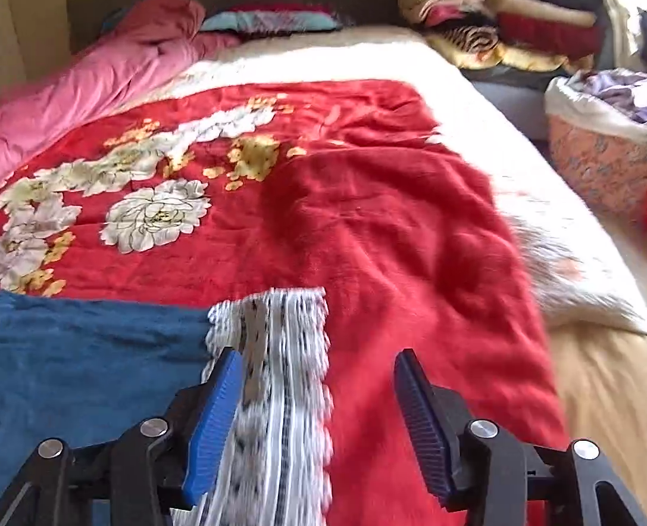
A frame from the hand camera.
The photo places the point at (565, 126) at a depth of 103.4 centimetres.
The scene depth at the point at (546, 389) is 15.6 centimetres.
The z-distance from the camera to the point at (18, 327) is 19.8 centimetres.
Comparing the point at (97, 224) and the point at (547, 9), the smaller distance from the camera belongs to the point at (97, 224).
